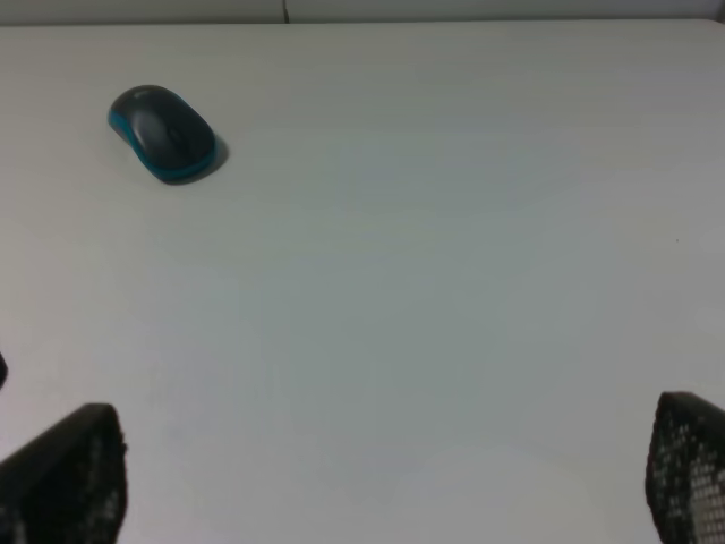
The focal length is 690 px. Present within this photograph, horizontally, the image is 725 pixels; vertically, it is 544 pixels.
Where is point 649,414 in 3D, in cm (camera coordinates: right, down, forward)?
(16.7, 8.3, 40.9)

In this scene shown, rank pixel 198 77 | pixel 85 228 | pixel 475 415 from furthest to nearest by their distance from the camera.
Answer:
pixel 198 77
pixel 85 228
pixel 475 415

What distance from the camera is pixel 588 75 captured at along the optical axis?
62.4cm

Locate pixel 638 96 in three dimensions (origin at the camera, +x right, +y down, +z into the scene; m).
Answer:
(0.237, -0.153, 0.605)

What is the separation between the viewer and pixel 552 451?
394mm

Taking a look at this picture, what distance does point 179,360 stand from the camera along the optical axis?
1.412 feet

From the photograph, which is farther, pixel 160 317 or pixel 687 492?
pixel 160 317

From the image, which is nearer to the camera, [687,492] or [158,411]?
[687,492]

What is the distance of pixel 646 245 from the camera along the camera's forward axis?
0.49 meters

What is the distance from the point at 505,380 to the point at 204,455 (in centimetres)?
18.3

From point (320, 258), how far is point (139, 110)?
17.5cm

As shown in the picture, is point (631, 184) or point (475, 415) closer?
point (475, 415)

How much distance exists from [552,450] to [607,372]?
6.7 cm

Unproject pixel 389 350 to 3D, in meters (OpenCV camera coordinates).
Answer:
(0.015, 0.049, 0.436)

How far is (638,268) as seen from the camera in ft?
1.58

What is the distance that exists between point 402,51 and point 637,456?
41.7cm

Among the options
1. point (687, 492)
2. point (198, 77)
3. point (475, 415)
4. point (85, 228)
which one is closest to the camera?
point (687, 492)

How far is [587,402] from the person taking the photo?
41.4 cm

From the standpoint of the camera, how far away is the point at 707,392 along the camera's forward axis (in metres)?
0.42

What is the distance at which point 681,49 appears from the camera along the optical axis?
25.69 inches

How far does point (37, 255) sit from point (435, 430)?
299mm

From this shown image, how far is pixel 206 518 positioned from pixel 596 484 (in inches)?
8.33

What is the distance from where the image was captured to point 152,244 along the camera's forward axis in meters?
0.49
